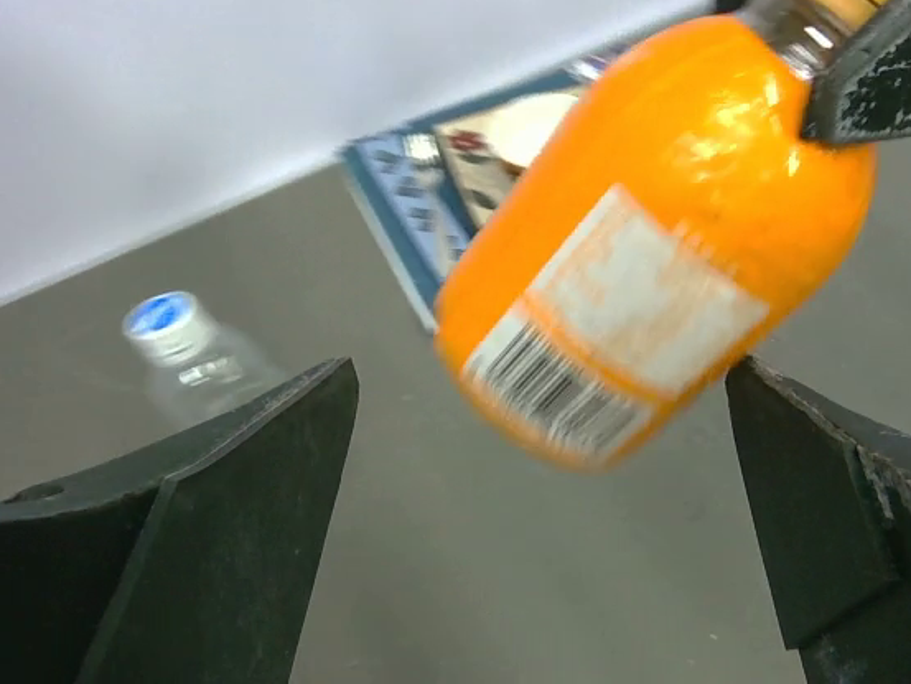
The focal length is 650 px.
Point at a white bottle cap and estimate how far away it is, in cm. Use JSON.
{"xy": [168, 328], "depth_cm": 32.8}
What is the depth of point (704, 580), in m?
0.432
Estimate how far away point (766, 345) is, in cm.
54.8
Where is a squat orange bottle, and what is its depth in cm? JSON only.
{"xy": [674, 221], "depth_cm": 11.5}
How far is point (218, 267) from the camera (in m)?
0.646
